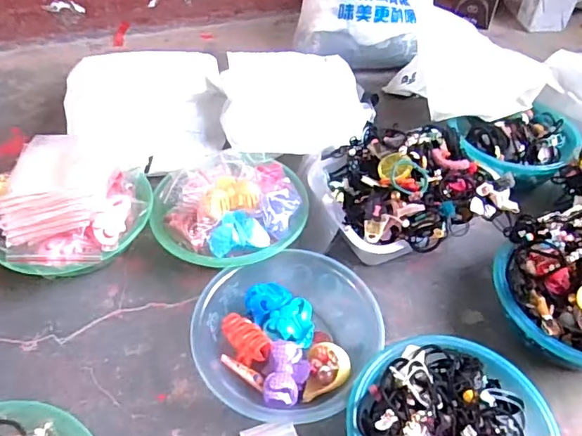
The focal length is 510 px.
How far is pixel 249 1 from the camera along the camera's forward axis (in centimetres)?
133.3

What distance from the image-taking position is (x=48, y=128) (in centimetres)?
97.3

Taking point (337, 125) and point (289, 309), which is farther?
point (337, 125)

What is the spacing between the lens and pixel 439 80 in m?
0.999

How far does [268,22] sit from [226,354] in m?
0.994

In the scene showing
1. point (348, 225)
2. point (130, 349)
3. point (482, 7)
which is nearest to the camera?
point (130, 349)

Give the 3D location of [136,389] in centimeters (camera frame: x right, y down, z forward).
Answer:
(-19.9, 22.0, 64.9)

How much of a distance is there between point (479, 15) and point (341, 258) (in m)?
0.926

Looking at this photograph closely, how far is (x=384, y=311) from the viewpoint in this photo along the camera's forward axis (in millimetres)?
756

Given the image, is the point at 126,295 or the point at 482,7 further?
the point at 482,7

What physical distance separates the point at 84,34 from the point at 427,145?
35.69 inches

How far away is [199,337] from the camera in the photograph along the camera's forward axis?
0.639m

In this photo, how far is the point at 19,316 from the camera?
2.325ft

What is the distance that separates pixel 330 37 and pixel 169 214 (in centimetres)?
62.9

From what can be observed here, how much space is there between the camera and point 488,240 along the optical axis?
820 millimetres

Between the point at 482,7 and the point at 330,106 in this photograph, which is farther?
the point at 482,7

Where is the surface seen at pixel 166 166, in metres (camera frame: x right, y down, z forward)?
(-0.225, -0.093, 0.910)

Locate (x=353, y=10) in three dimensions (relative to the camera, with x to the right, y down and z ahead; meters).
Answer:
(0.138, -0.460, 1.118)

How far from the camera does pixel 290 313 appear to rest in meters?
0.691

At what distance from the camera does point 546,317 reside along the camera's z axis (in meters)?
0.640

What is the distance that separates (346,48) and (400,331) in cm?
69.2

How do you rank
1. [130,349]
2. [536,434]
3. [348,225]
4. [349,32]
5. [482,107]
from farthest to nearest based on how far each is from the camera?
[349,32] > [482,107] > [348,225] > [130,349] > [536,434]

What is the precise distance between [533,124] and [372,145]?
34.4 cm
